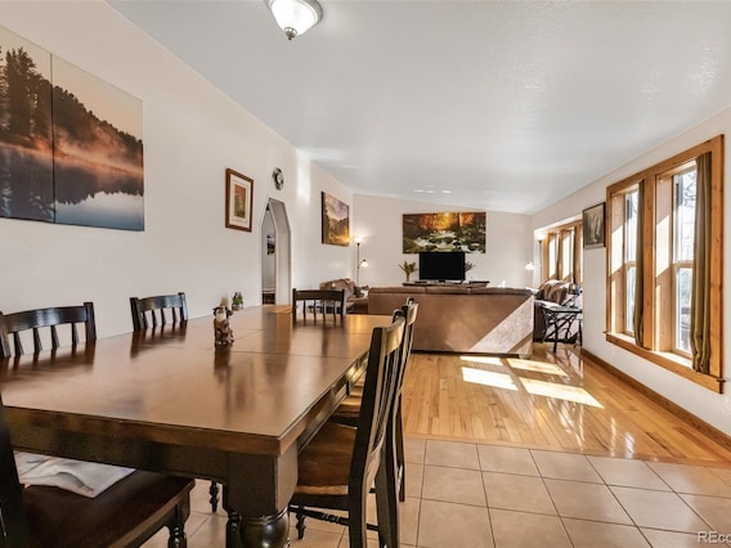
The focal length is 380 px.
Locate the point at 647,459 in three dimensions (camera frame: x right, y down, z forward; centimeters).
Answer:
(168, 110, 225)

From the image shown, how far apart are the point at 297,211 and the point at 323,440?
3.87m

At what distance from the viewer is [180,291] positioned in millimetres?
2792

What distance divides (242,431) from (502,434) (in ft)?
7.68

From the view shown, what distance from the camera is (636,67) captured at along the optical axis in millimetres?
2103

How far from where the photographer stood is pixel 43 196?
1.83m

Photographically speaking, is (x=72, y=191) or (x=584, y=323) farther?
(x=584, y=323)

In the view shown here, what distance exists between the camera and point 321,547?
5.36 feet

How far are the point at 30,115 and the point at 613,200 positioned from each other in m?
4.89

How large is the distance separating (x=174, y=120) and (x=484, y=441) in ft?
9.98

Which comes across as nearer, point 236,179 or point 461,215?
point 236,179

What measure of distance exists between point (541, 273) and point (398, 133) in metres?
5.33

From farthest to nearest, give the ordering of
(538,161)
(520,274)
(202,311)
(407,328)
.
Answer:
(520,274) > (538,161) > (202,311) > (407,328)

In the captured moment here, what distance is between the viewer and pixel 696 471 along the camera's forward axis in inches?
84.1

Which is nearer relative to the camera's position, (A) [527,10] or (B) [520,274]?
(A) [527,10]

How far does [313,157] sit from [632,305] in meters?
4.11

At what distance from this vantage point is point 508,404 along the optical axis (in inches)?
124

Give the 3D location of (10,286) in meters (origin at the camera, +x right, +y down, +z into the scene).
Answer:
(-1.56, 0.05, 1.70)

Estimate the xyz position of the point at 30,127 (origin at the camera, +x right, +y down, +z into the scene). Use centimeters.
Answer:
(-154, -67, 177)

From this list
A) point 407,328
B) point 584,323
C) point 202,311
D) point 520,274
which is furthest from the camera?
point 520,274

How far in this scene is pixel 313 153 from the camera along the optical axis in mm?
4898

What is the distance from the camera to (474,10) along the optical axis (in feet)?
6.10

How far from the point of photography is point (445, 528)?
5.60ft
